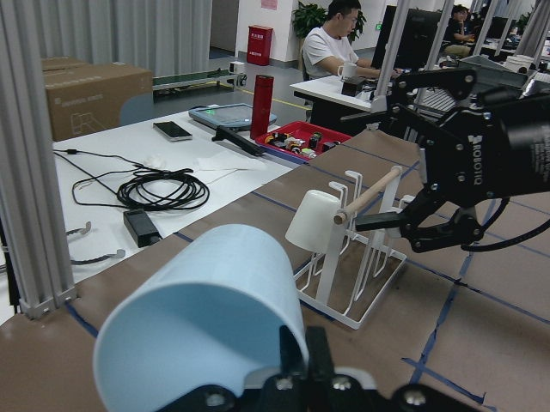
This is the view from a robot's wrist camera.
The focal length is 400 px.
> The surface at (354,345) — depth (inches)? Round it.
Close to 22 in.
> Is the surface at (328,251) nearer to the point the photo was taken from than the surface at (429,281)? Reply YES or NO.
YES
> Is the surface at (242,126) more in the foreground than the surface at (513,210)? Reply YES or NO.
NO
